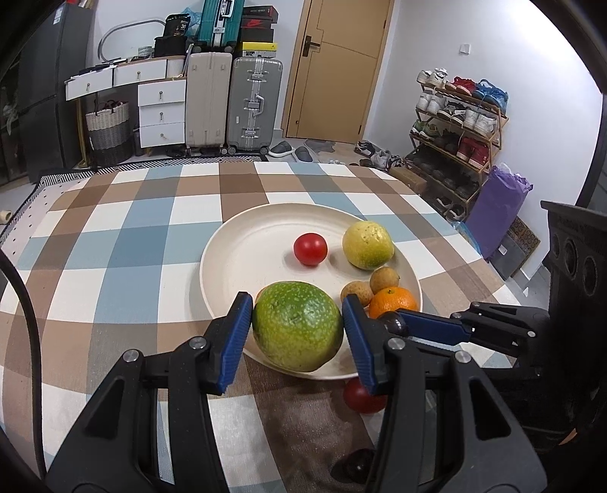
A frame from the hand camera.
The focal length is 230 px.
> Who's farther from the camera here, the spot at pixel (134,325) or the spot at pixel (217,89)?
the spot at pixel (217,89)
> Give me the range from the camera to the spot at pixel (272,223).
10.3 inches
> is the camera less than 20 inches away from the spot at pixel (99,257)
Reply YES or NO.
YES
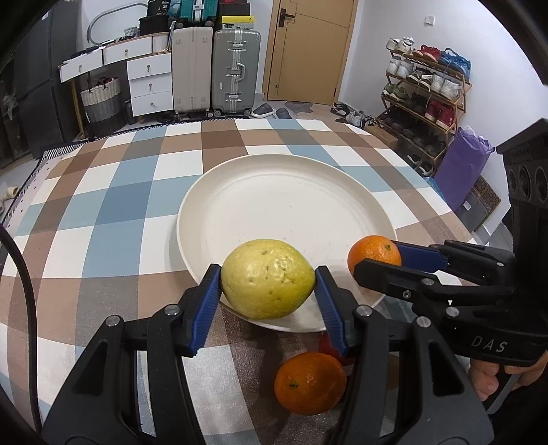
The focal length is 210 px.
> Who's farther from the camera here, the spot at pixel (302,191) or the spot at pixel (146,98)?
the spot at pixel (146,98)
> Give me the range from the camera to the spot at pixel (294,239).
7.5 inches
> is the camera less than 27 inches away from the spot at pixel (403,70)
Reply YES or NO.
NO
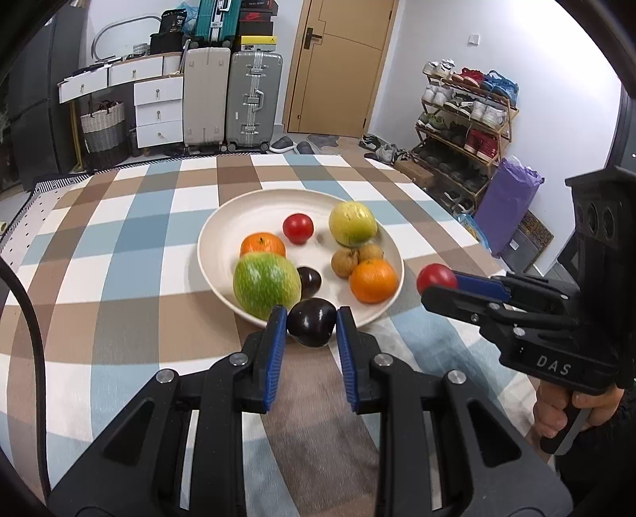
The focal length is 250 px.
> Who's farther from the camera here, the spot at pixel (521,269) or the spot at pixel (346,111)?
the spot at pixel (346,111)
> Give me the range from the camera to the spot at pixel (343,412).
5.7 inches
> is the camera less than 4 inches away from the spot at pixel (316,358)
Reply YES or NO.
NO
